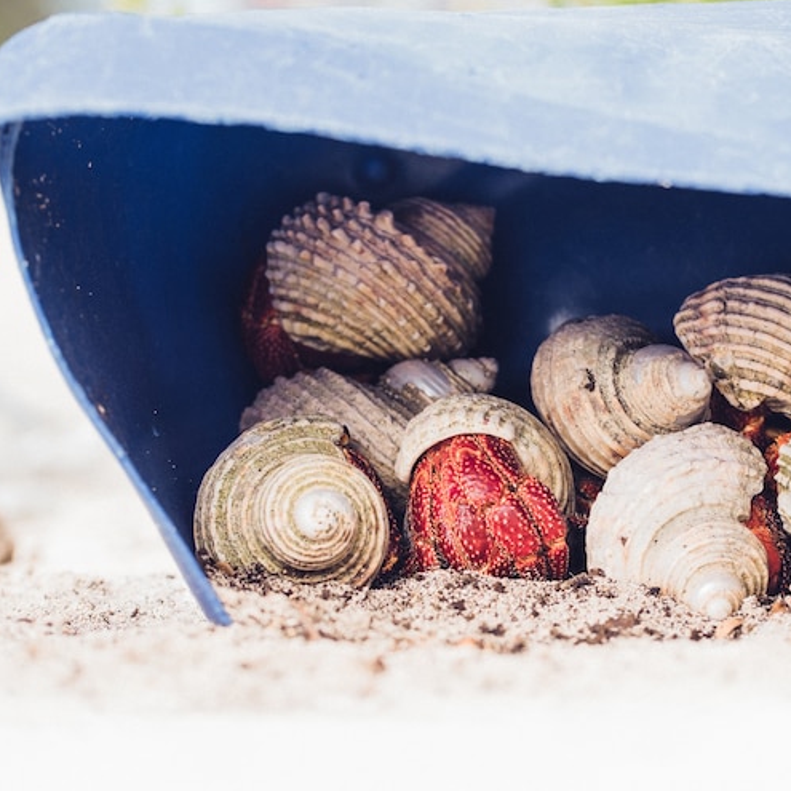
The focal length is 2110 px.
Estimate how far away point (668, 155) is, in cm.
47.9
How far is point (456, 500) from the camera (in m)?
0.562
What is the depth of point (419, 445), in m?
0.576
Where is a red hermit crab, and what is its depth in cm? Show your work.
Pixel: (486, 489)
Edge pixels: (430, 406), (545, 577)
Span in pixels = sqrt((545 - 430)^2 + (577 - 406)^2) = 206 px
True span ≈ 5.5 cm
Depth = focal length * true span / span in pixels = 2110 * 5.5 / 206 = 56.3 cm
